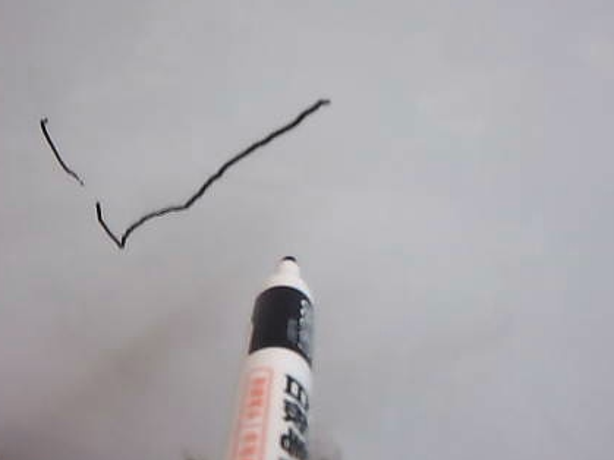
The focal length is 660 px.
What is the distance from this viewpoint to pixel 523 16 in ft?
0.816

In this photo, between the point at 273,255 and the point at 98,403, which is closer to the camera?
the point at 273,255

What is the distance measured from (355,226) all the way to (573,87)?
0.348 ft

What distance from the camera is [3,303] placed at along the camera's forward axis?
37.8 cm

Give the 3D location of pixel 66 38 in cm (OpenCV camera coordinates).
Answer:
(-11.1, -8.9, 31.1)

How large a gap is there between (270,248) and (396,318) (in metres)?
0.067

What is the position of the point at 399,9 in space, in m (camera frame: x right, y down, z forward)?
(0.036, -0.087, 0.261)

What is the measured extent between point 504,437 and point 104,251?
0.709 ft

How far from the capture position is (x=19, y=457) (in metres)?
0.413

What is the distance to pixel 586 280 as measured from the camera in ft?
0.902

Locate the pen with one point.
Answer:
(267, 425)

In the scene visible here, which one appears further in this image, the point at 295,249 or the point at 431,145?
the point at 295,249

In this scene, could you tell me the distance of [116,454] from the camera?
1.270 feet

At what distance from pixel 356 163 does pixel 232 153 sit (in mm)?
59

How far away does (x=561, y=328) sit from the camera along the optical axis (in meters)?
0.285

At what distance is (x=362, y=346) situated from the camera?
317 millimetres

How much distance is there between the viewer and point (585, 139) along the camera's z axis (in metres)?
0.257

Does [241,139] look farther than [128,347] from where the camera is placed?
No
